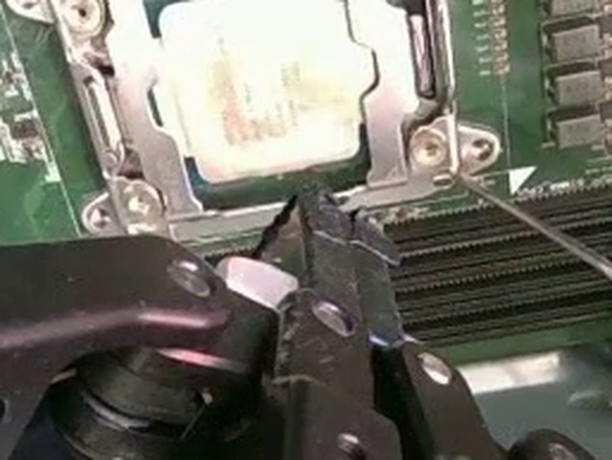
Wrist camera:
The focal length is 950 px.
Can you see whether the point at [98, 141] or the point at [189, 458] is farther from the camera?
the point at [98, 141]

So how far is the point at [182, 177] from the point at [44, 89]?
roughly 38 mm

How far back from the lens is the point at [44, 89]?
roughly 219 mm

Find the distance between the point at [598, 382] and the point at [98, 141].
roughly 142 mm

